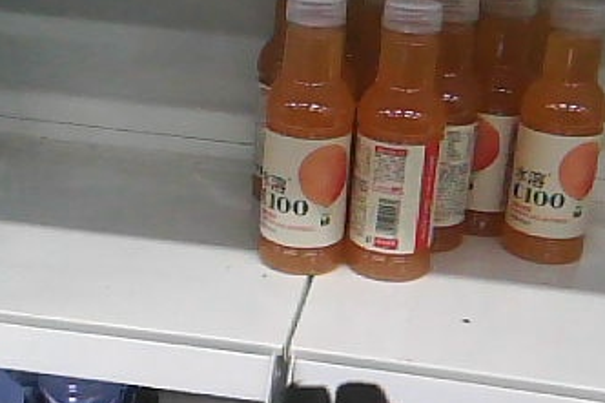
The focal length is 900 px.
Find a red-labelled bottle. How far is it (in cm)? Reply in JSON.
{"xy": [308, 106], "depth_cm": 61.3}
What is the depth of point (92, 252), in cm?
66.6
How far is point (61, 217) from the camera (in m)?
0.72
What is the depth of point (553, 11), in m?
0.67
